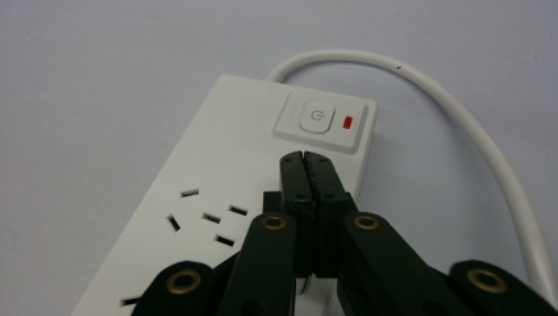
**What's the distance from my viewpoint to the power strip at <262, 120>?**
13.6 centimeters

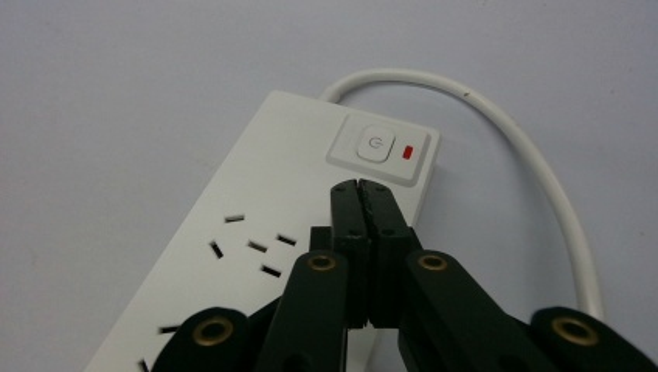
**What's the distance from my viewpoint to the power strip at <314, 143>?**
14.8 centimeters

